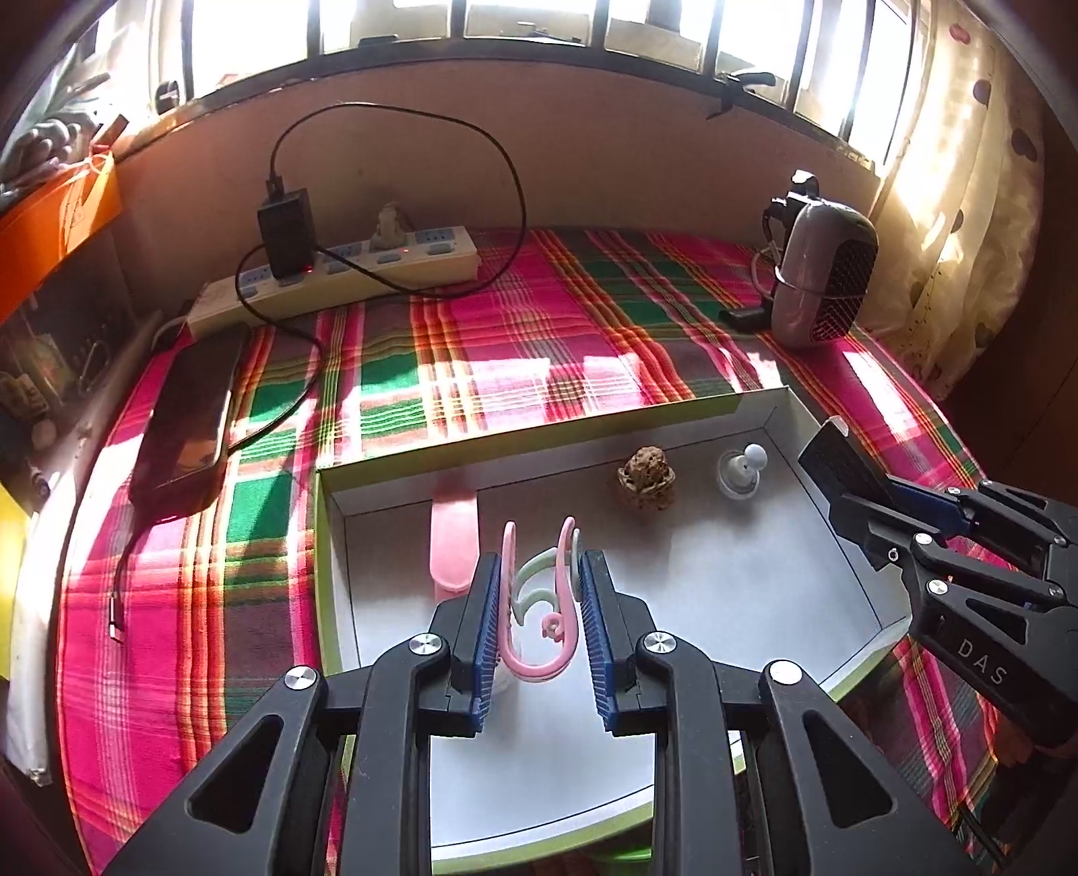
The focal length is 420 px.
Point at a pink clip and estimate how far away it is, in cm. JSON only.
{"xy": [453, 538], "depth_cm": 14.4}
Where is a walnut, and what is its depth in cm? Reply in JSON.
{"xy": [645, 478], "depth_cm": 16.4}
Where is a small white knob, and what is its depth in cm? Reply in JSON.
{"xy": [740, 467], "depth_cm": 18.1}
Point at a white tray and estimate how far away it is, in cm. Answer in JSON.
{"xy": [675, 579], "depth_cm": 16.5}
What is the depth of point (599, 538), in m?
0.175
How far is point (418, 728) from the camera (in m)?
0.061
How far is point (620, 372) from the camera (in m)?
0.247
